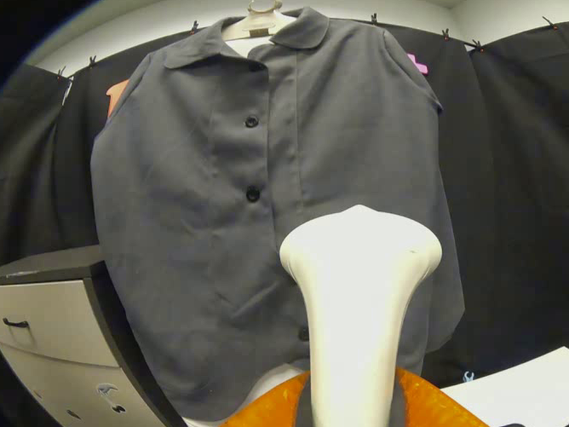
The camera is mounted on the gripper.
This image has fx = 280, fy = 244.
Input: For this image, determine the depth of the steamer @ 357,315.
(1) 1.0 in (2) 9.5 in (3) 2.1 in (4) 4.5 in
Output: 4
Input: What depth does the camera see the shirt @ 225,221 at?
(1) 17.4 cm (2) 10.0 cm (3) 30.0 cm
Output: 3
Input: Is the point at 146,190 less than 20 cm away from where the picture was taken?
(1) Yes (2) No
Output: 2
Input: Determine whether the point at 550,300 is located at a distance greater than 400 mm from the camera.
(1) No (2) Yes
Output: 2
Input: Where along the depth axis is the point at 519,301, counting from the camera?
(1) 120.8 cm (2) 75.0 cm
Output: 2
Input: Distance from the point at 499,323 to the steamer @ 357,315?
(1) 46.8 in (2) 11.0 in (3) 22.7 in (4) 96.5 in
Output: 1
